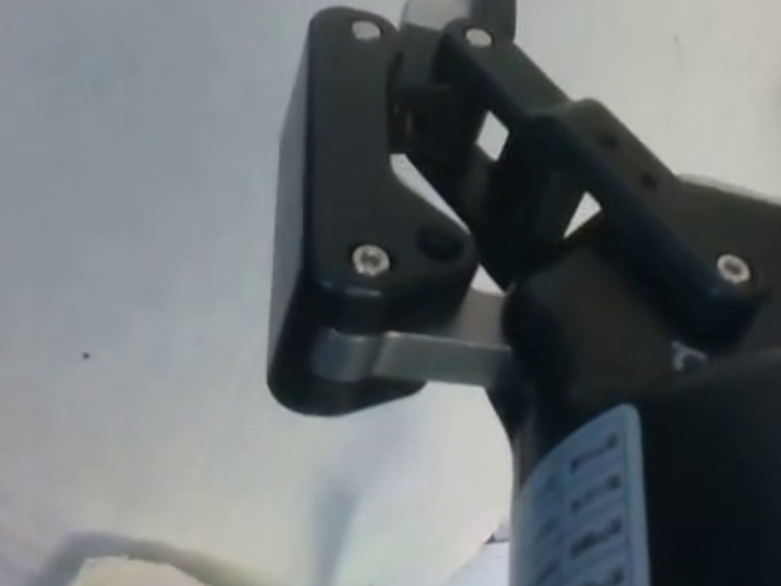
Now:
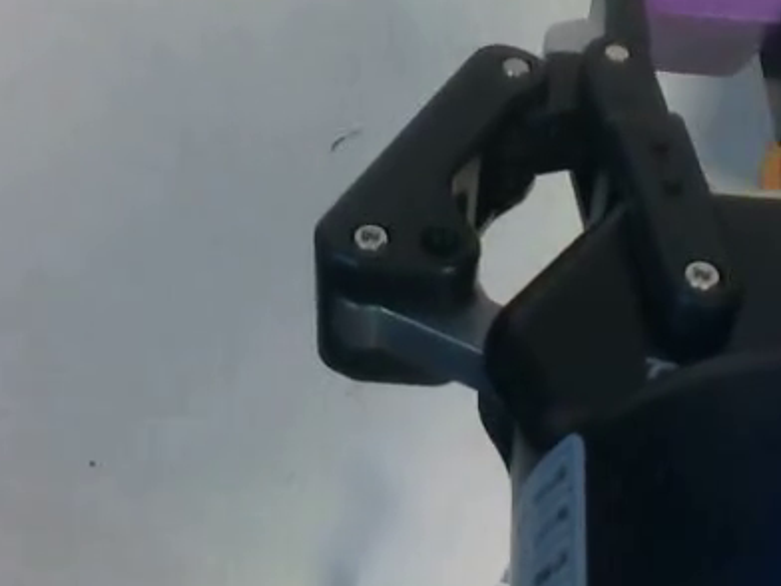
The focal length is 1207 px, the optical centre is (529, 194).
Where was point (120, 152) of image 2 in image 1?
[186, 33]
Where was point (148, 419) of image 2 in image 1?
[160, 317]
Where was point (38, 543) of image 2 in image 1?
[9, 429]
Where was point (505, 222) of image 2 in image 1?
hidden
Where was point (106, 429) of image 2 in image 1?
[110, 323]
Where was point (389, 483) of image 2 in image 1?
[411, 406]
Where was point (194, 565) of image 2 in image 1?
[181, 465]
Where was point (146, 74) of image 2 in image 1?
out of view
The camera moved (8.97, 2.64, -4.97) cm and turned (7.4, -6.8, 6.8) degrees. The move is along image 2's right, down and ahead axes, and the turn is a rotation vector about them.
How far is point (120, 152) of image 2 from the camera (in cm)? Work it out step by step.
In image 1: (186, 33)
Lens distortion: small
Without the rotation = (186, 33) rotated by (-7.4, 6.8, -6.8) degrees = (331, 224)
Disparity in x = 331 − 120 = 211 px
Pixels from centre = 331 − 529 = -198 px
Depth = (focal length × move right − pixels from centre × move ahead) ÷ disparity = (1207 × 8.97 − (-198) × (-4.97)) ÷ 211 = (10826.79 − 984.06) ÷ 211 = 9842.73 ÷ 211 = 46.6 cm
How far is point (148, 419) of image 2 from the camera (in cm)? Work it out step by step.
In image 1: (160, 317)
Lens distortion: small
Without the rotation = (160, 317) rotated by (-7.4, 6.8, -6.8) degrees = (331, 506)
Disparity in x = 331 − 148 = 183 px
Pixels from centre = 331 − 529 = -198 px
Depth = (focal length × move right − pixels from centre × move ahead) ÷ disparity = (1207 × 8.97 − (-198) × (-4.97)) ÷ 183 = (10826.79 − 984.06) ÷ 183 = 9842.73 ÷ 183 = 53.8 cm
